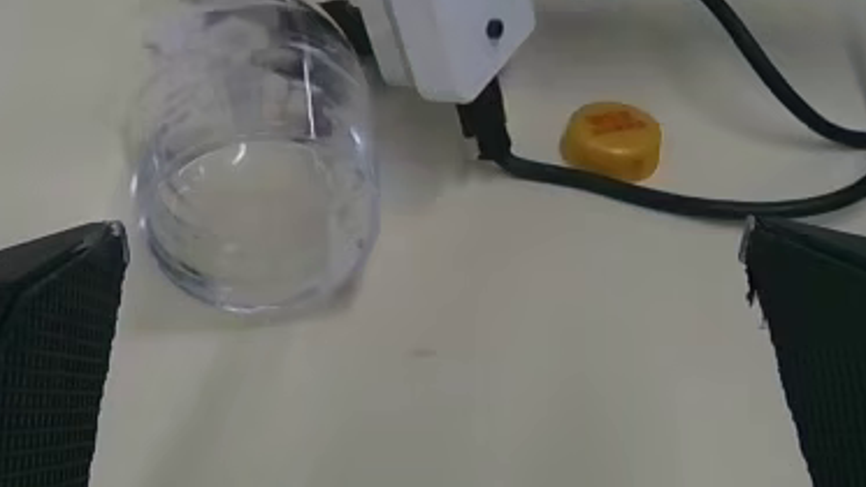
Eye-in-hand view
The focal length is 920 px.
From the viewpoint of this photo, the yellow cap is two hundred eighty-six millimetres away.
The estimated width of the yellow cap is twenty-eight millimetres.
